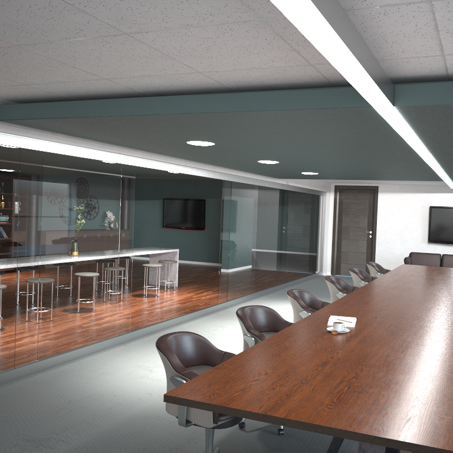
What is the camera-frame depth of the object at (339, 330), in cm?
330.3
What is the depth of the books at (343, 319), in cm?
359.5
